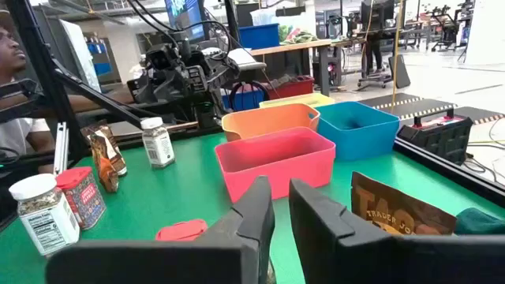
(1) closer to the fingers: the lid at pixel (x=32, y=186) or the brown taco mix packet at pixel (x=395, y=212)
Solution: the brown taco mix packet
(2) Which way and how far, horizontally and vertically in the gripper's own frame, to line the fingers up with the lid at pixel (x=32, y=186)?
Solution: 29.6 cm left; 11.0 cm down
